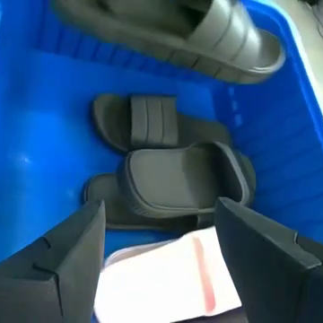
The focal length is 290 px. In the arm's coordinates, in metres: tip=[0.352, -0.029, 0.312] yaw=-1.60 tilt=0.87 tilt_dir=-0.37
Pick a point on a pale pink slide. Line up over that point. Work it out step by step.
Pale pink slide: at (162, 274)
Going straight down, the gripper lands at: (57, 272)
Offset right in the picture ≈ 0.114 m
Offset up in the picture ≈ -0.005 m
Picture right, in the arm's axes = (cos(yaw), sin(yaw)) = (cos(-1.60), sin(-1.60)) = (-0.029, -1.000)
Picture up, in the arm's axes = (-sin(yaw), cos(yaw)) = (1.000, -0.029)
Move = offset right × picture right + offset up × picture up = 0.114 × (-0.029, -1.000) + (-0.005) × (1.000, -0.029) = (-0.008, -0.114) m
New position = tip + move = (0.352, -0.029) + (-0.008, -0.114) = (0.344, -0.143) m
Distance to move = √((-0.008)² + (-0.114)²) = 0.114 m
Lined up before the move (within 0.02 m)? 0.114 ≥ 0.02, so no
